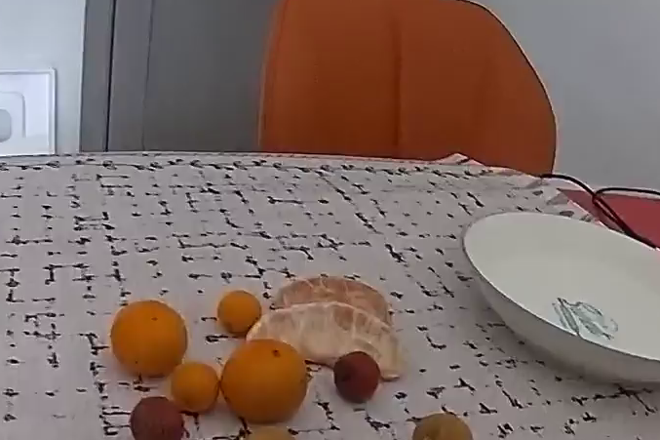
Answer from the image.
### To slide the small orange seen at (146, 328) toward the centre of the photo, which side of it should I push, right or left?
Left

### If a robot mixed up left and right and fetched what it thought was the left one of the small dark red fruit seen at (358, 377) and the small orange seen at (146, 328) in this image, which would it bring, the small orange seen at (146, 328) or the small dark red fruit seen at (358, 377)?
The small dark red fruit

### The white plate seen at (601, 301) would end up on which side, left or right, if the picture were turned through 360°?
Right

